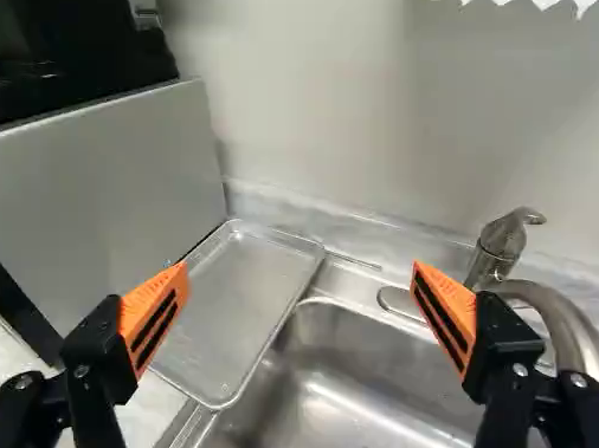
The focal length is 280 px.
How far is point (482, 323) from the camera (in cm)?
11.5
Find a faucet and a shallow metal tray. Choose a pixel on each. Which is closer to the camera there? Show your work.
Faucet: at (583, 351), depth ~ 19.8 cm
Shallow metal tray: at (251, 270), depth ~ 52.5 cm
Depths: 19.8 < 52.5
Closer: faucet
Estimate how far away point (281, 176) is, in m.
0.573
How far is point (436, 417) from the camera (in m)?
0.453
